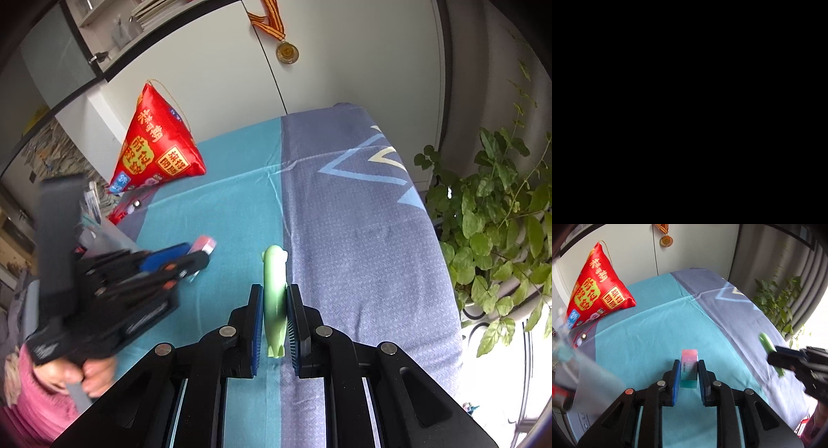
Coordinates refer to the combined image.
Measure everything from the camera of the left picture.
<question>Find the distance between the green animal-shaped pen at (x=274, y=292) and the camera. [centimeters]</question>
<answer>11.8</answer>
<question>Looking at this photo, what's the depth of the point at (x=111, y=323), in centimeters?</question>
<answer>8.2</answer>
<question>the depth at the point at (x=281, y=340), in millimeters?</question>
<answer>110</answer>
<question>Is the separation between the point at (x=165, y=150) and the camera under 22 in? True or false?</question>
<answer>True.</answer>
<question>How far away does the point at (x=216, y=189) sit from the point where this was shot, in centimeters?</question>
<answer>29.5</answer>
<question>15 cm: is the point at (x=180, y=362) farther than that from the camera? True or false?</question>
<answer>False.</answer>
